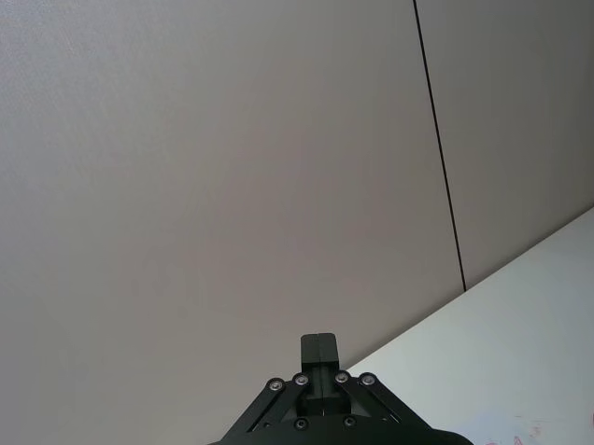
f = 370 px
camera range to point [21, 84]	27.5 cm
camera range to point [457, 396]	36.1 cm
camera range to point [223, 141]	34.7 cm
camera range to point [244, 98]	34.9 cm
